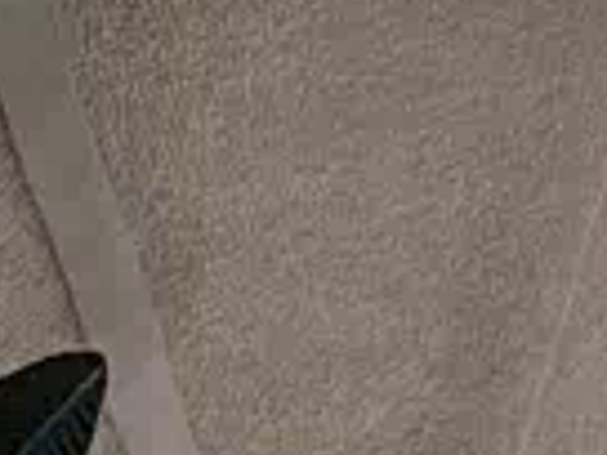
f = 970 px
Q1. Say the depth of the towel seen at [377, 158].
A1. about 25.1cm

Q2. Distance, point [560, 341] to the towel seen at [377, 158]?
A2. about 9.8cm

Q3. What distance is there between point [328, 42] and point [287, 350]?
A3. about 7.9cm

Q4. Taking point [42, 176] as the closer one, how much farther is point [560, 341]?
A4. about 8.6cm

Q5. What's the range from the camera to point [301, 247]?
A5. about 24.8cm

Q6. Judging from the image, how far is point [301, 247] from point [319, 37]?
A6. about 5.3cm

